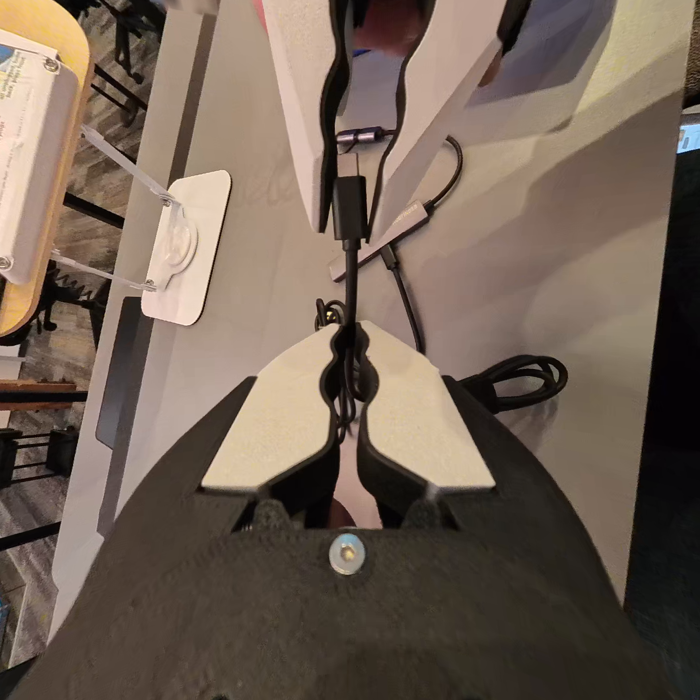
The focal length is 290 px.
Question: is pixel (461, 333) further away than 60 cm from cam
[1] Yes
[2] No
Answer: 2

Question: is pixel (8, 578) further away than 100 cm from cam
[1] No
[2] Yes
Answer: 2

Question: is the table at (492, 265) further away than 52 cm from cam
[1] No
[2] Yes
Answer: 1

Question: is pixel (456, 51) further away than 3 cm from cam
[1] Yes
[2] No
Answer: 1

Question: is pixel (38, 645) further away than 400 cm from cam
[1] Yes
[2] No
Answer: 2

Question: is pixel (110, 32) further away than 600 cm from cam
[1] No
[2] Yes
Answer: 1

